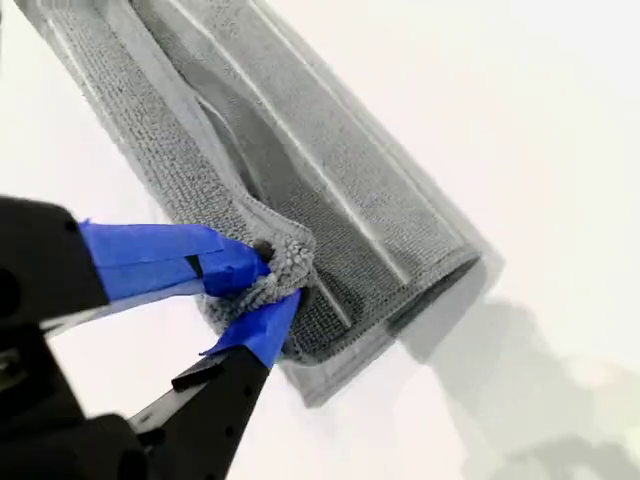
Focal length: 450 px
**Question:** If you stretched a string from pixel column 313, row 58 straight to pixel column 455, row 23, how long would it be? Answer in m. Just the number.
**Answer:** 0.066

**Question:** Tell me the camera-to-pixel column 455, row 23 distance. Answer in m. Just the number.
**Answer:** 0.173

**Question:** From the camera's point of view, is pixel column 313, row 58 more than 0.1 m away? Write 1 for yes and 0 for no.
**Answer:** 1

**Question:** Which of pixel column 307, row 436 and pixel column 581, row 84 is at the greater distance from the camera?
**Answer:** pixel column 307, row 436

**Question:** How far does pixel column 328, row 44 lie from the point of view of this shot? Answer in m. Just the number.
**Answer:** 0.208

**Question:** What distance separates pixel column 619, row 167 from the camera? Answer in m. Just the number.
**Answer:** 0.146

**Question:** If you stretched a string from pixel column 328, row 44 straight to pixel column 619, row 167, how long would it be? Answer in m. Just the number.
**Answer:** 0.130

